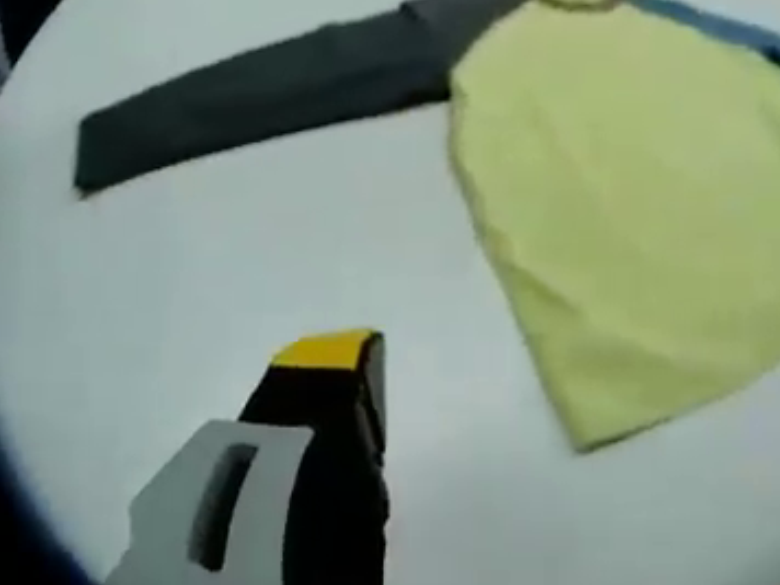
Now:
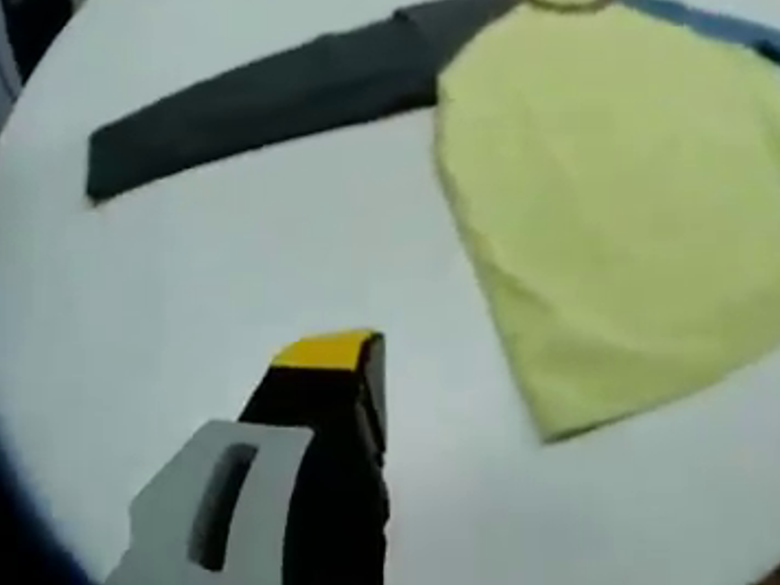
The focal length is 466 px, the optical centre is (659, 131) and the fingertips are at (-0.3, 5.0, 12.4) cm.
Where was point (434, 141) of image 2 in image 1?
[449, 137]
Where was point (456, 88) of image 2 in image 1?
[470, 84]
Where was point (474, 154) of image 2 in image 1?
[489, 151]
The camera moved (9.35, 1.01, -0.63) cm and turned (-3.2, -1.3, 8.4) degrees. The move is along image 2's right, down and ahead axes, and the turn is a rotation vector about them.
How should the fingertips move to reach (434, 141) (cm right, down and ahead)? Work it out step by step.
Match in image 1: (449, 137)
Lens distortion: too large to triangulate
Depth by eye ≈ 28.2 cm
Right of the camera ≈ -14.8 cm
Down from the camera ≈ 0.6 cm
Offset = (right, down, depth) - fingertips = (-14.8, 0.6, 28.2) - (-0.3, 5.0, 12.4) = (-14.5, -4.4, 15.8) cm
Is that point where the fingertips would close? no
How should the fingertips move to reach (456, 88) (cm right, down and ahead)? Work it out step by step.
Match in image 1: (470, 84)
Lens distortion: too large to triangulate
Depth by eye ≈ 32.3 cm
Right of the camera ≈ -15.1 cm
Down from the camera ≈ -3.2 cm
Offset = (right, down, depth) - fingertips = (-15.1, -3.2, 32.3) - (-0.3, 5.0, 12.4) = (-14.8, -8.2, 19.9) cm
Is that point where the fingertips would close? no
